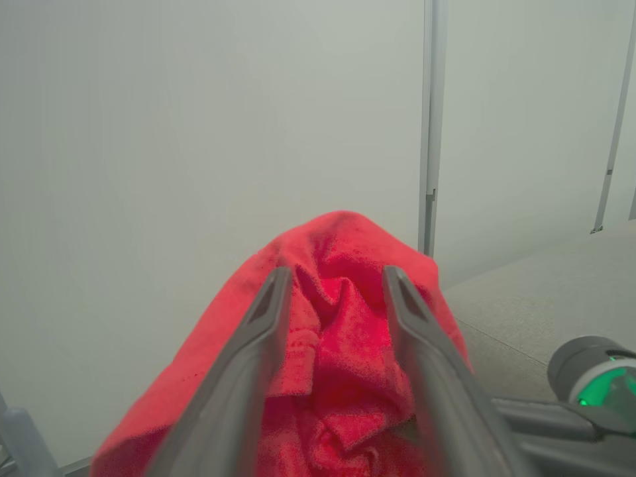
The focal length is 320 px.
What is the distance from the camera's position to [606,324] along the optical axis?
17.50 inches

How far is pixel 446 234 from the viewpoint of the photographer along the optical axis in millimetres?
987

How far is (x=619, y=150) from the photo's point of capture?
4.018ft

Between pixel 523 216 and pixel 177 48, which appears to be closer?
pixel 177 48

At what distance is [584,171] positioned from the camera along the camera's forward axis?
4.021 feet

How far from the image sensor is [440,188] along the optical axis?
0.926m

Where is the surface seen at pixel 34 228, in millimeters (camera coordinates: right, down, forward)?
(-450, -16, 533)

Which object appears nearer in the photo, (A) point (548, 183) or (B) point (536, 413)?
(B) point (536, 413)

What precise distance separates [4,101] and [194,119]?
26.2cm

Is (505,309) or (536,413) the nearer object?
(536,413)

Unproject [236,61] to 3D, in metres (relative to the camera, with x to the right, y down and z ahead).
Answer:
(-0.148, -0.324, 0.612)

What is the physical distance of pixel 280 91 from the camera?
66.0cm

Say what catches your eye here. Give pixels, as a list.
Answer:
- fabric (343, 344)

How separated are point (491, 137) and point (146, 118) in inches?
35.96

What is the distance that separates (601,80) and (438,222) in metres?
0.890

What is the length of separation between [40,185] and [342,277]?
1.987ft

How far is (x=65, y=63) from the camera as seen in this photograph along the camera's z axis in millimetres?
506

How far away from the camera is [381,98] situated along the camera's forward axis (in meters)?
0.769
